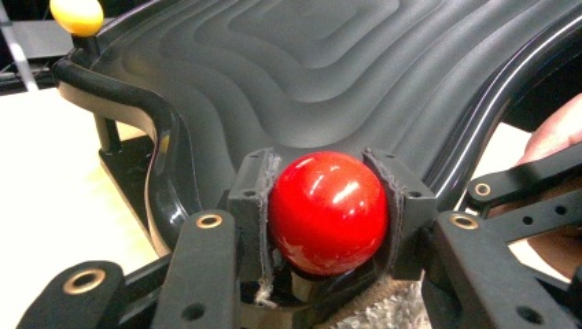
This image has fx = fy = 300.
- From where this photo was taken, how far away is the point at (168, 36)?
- 0.247 metres
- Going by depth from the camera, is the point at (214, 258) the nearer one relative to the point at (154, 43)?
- yes
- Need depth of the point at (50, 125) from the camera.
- 0.327 metres
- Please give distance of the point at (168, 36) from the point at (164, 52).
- 0.023 metres
